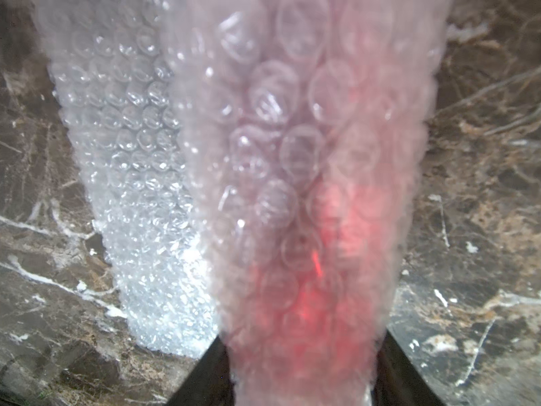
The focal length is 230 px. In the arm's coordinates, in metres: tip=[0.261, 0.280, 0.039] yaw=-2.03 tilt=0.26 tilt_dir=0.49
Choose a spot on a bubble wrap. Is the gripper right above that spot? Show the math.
Bubble wrap: at (112, 75)
Going straight down, the gripper lands at: (316, 284)
Gap right in the picture ~ -0.102 m
Gap up in the picture ~ 0.097 m
Picture right, in the arm's axes = (cos(yaw), sin(yaw)) = (cos(-2.03), sin(-2.03)) = (-0.443, -0.896)
Picture up, in the arm's axes = (-sin(yaw), cos(yaw)) = (0.896, -0.443)
Move = gap right * picture right + gap up * picture up = -0.102 * (-0.443, -0.896) + 0.097 * (0.896, -0.443) = (0.132, 0.048) m
Goal = tip + move = (0.261, 0.280) + (0.132, 0.048) = (0.393, 0.328) m
Length of the move = sqrt(0.132**2 + 0.048**2) = 0.140 m
Lined up (within 0.02 m)? 0.140 >= 0.02, so no
